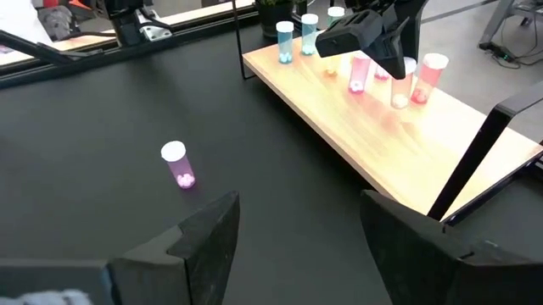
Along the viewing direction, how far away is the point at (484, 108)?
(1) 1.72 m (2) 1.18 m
1
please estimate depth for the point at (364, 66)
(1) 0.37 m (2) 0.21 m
1
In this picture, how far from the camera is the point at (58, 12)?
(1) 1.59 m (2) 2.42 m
2
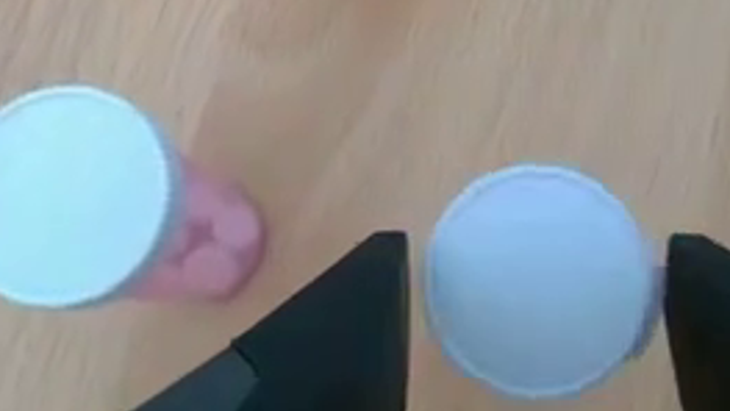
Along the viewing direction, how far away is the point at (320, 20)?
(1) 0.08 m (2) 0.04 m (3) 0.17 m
3
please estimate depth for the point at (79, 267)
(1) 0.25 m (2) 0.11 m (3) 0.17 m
2
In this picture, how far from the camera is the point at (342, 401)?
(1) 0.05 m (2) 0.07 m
2
